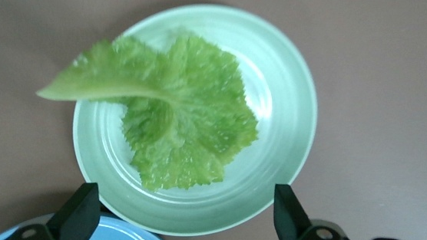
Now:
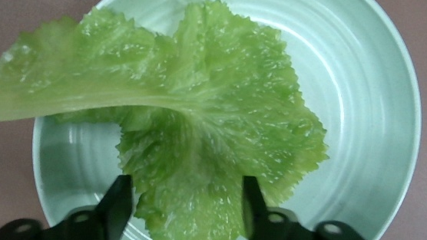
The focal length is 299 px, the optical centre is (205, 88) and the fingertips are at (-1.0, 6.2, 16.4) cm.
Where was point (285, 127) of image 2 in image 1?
[231, 117]
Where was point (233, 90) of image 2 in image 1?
[201, 91]
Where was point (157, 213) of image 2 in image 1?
[146, 162]
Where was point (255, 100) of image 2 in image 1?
[214, 98]
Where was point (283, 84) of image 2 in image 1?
[234, 89]
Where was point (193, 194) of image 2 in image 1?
[169, 153]
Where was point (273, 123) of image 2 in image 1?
[224, 113]
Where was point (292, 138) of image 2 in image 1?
[235, 124]
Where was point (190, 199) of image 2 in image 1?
[167, 156]
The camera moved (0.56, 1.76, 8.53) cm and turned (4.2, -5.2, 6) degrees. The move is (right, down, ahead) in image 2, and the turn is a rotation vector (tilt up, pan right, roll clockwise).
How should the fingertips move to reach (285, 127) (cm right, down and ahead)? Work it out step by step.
In image 1: (231, 117)
Lens distortion: small
With the camera's turn undone = (231, 117) rotated by (-4.2, 5.2, -6) degrees = (263, 135)
Disparity in x = 263 - 285 = -22 px
Pixels from centre = 263 - 205 = 58 px
Depth = (focal length * move right - pixels from centre * move ahead) / disparity = (299 * 0.56 - 58 * 8.53) / (-22) = (167.44 - 494.74) / (-22) = -327.3 / (-22) = 14.9 cm
Right of the camera = (x - centre x) * depth / focal length = (285 - 205) * 14.9 / 299 = 4.0 cm
Down from the camera = (y - centre y) * depth / focal length = (127 - 88) * 14.9 / 299 = 1.9 cm
Offset = (right, down, depth) - fingertips = (4.0, 1.9, 14.9) - (-1.0, 6.2, 16.4) = (5.0, -4.3, -1.5) cm
Between the fingers? no
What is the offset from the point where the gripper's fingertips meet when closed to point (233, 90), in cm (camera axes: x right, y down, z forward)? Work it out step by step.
In image 1: (201, 91)
Lens distortion: small
With the camera's turn undone = (201, 91) rotated by (-4.2, 5.2, -6) degrees = (230, 112)
Disparity in y = 112 - 90 = 22 px
Pixels from centre = 112 - 88 = 24 px
Depth = (focal length * move down - pixels from centre * move ahead) / disparity = (299 * 1.76 - 24 * 8.53) / 22 = (526.24 - 204.72) / 22 = 321.52 / 22 = 14.6 cm
Right of the camera = (x - centre x) * depth / focal length = (233 - 205) * 14.6 / 299 = 1.4 cm
Down from the camera = (y - centre y) * depth / focal length = (90 - 88) * 14.6 / 299 = 0.1 cm
Offset = (right, down, depth) - fingertips = (1.4, 0.1, 14.6) - (-1.0, 6.2, 16.4) = (2.4, -6.1, -1.8) cm
Between the fingers? no
